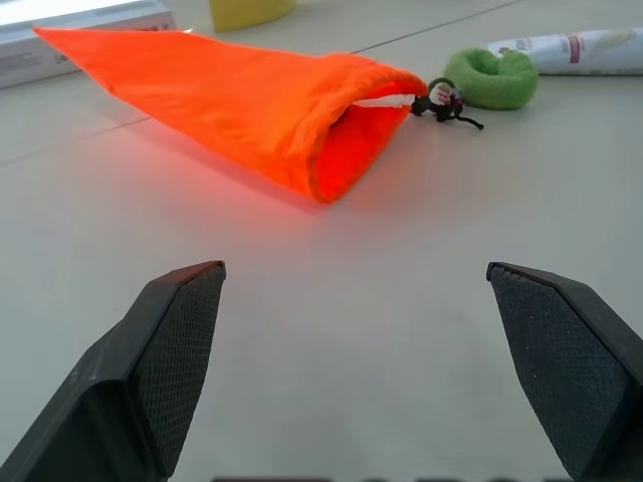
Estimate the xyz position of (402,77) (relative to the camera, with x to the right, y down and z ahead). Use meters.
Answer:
(0.044, -0.091, 0.213)

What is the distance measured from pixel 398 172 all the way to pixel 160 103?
134 mm

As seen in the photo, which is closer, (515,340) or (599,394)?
(599,394)

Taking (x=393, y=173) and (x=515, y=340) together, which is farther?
(x=393, y=173)

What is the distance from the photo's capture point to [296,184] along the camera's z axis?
175mm

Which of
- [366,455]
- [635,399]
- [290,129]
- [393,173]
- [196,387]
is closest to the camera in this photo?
[635,399]

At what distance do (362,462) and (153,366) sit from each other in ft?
0.24

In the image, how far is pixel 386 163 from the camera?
0.23 meters

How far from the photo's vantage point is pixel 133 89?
219 mm

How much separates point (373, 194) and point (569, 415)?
0.15 metres

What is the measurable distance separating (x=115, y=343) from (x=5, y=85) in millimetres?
422

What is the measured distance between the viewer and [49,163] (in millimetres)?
252

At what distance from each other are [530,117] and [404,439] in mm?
227

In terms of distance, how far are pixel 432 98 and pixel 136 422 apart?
256mm

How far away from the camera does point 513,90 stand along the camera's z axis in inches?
9.92

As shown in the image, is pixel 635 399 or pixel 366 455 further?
pixel 366 455

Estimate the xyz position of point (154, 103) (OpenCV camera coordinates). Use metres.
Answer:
(-0.089, -0.076, 0.210)

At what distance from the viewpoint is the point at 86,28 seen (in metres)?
0.36

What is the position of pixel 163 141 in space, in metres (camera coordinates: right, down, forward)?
(-0.105, -0.070, 0.263)

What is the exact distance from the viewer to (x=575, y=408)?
0.07m

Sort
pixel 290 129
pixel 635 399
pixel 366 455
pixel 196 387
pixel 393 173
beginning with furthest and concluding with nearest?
pixel 393 173 > pixel 290 129 > pixel 366 455 > pixel 196 387 > pixel 635 399

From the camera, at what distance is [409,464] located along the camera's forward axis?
10.7 cm

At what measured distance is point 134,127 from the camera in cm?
28.0
